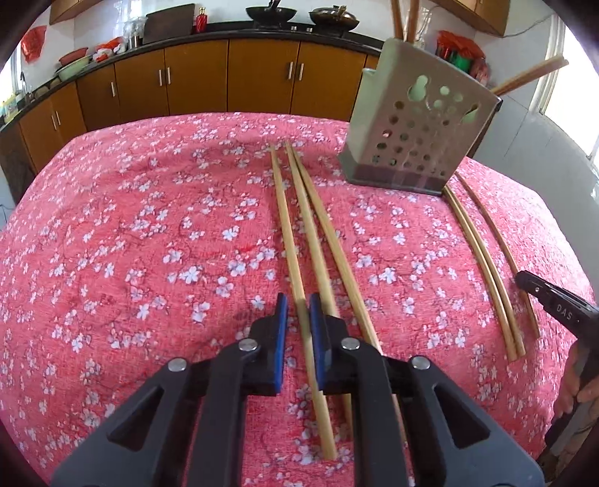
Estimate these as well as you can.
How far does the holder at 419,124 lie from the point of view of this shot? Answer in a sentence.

Seen from the camera, the holder at 419,124 lies at a depth of 159 mm.

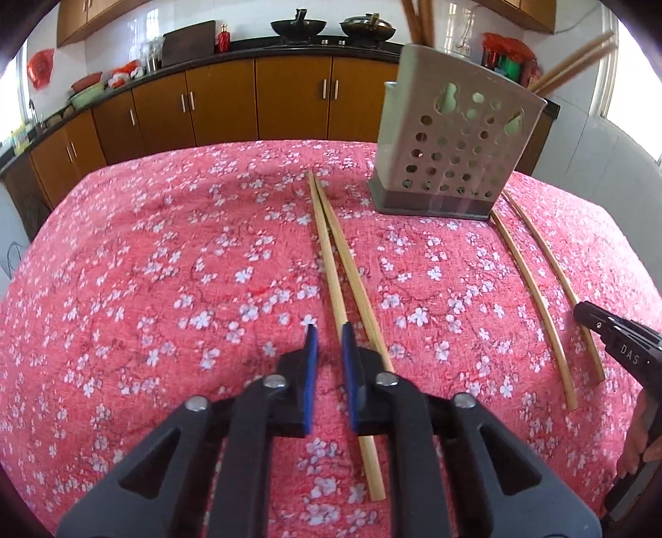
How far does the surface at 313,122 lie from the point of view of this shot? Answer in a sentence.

Seen from the camera, the surface at 313,122 lies at a depth of 1174 mm.

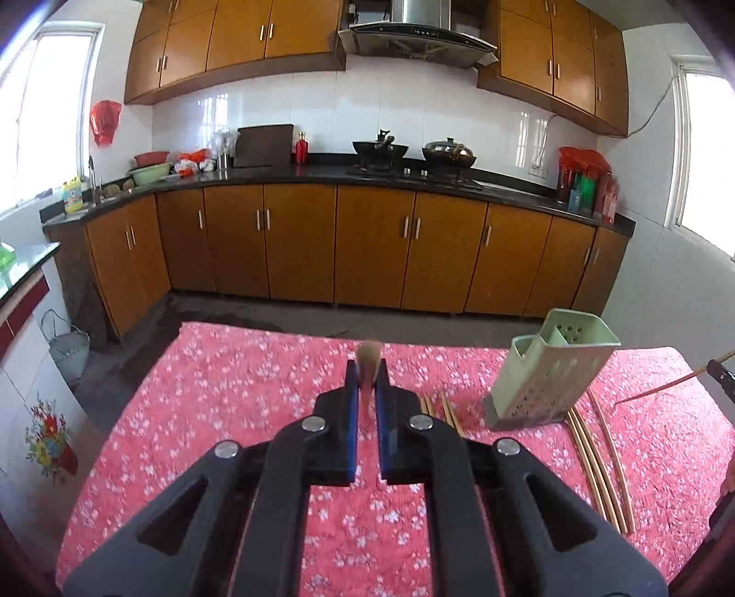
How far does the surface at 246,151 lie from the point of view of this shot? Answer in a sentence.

Seen from the camera, the surface at 246,151 lies at a depth of 1603 mm.

